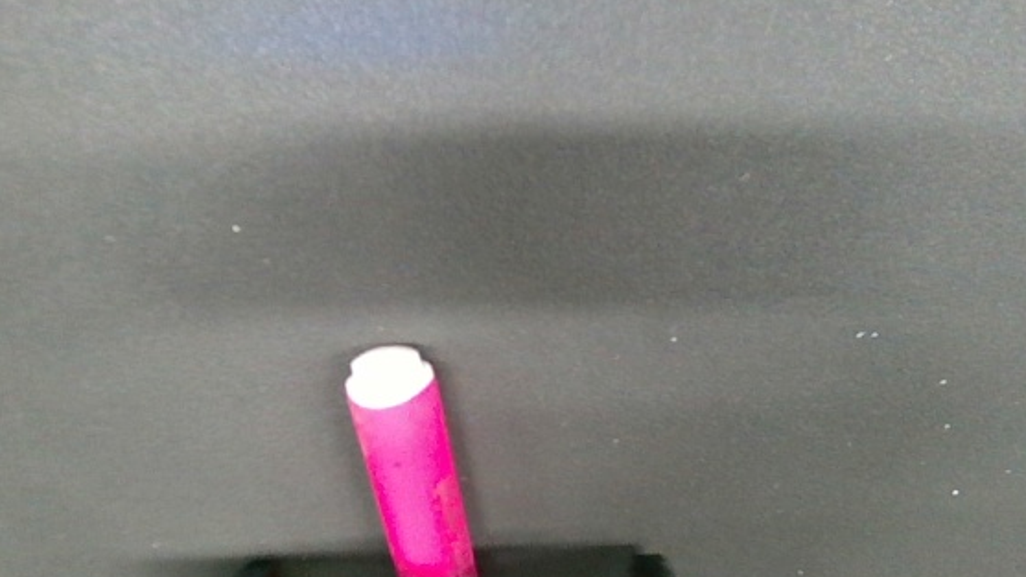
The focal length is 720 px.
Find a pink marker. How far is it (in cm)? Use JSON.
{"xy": [430, 557], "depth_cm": 13.4}
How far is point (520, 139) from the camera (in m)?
0.12
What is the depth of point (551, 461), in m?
0.14
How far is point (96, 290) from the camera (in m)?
0.12
